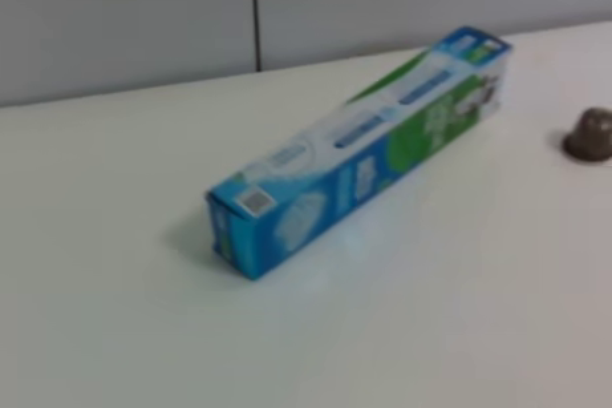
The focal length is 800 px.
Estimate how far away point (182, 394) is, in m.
0.466
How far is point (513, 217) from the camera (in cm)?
53.4
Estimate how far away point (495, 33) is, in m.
0.677
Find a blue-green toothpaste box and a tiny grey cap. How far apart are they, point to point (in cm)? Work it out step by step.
Blue-green toothpaste box: pixel (360, 146), depth ≈ 51.0 cm
Tiny grey cap: pixel (592, 134), depth ≈ 54.8 cm
Gap across the image ≈ 16.4 cm
Depth gap = 54.8 − 51.0 = 3.8 cm
Total distance = √(gap across the image² + depth gap²) = √(16.4² + 3.8²) = 16.8 cm
